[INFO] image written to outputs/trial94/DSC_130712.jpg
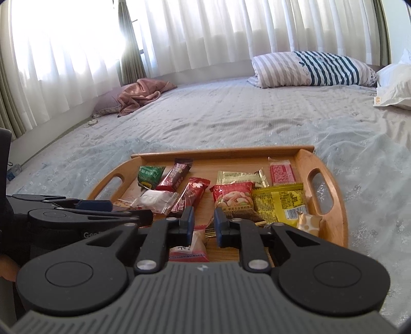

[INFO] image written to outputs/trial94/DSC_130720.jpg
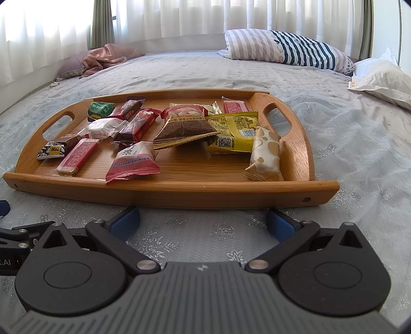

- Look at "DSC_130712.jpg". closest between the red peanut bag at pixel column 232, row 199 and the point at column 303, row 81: The red peanut bag at pixel column 232, row 199
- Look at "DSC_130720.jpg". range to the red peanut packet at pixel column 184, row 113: 17.7cm
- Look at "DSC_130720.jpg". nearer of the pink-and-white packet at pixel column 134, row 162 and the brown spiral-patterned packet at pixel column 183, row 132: The pink-and-white packet
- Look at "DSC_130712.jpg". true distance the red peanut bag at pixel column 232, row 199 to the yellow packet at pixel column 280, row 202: 6.4cm
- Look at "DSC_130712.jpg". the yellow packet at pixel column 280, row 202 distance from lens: 22.0cm
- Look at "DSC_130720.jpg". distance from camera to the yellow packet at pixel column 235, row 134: 17.6cm
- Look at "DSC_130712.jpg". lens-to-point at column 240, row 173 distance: 30.6cm
